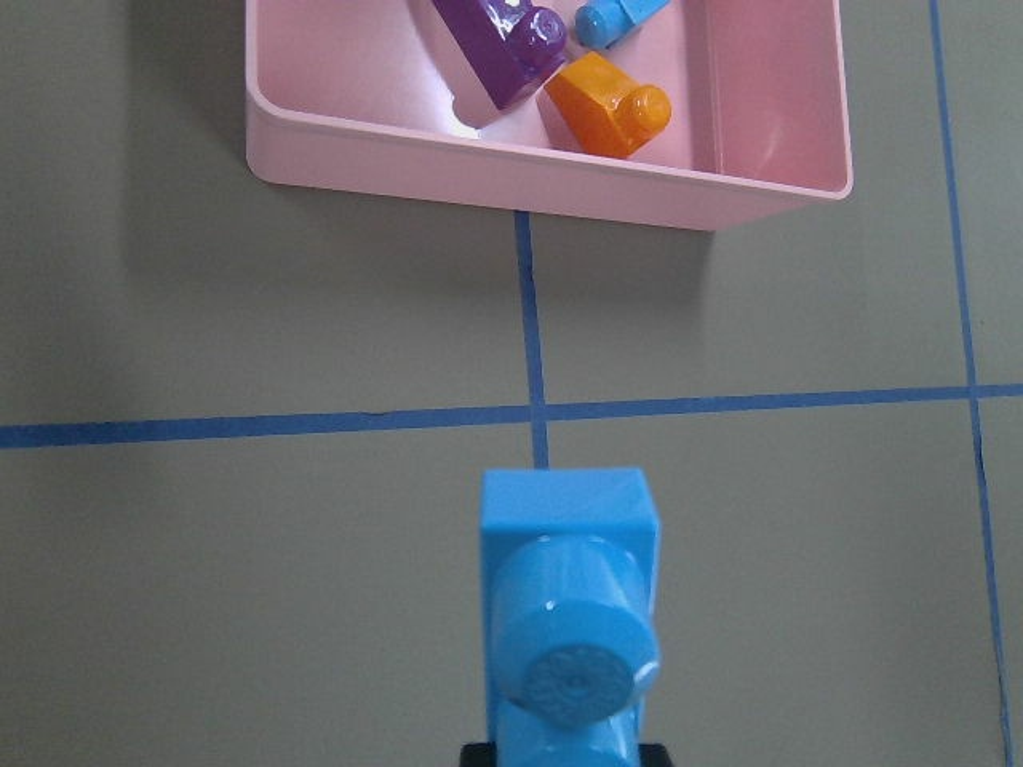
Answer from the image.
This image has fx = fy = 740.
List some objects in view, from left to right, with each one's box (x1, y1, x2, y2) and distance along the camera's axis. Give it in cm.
pink plastic bin: [246, 0, 852, 230]; 40.8 cm
purple plastic block: [433, 0, 567, 109]; 40.0 cm
orange plastic block: [545, 53, 671, 158]; 42.8 cm

